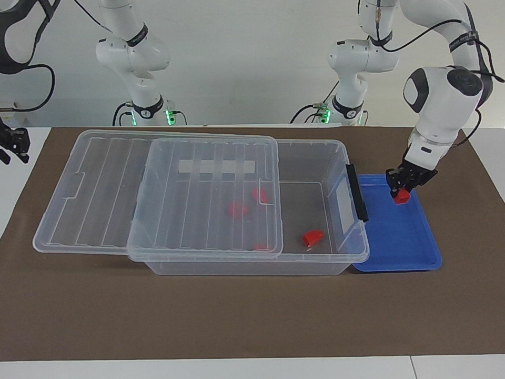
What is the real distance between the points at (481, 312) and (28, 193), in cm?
138.6
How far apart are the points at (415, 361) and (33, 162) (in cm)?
130.6
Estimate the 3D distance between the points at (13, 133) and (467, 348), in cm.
117.7
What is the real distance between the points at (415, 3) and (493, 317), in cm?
81.8
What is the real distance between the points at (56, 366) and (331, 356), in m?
0.658
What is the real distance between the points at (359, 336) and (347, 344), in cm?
3.8
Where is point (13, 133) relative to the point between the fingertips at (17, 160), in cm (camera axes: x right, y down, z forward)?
5.6, -4.9, -8.7
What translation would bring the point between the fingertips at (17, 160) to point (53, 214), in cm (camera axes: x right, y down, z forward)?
8.3, 13.2, 1.0
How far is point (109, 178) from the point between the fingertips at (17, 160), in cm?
21.0
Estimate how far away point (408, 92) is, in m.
0.744
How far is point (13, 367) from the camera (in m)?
0.762
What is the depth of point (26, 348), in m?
0.789
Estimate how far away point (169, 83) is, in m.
1.813
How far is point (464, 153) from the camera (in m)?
1.190
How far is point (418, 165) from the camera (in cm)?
71.1
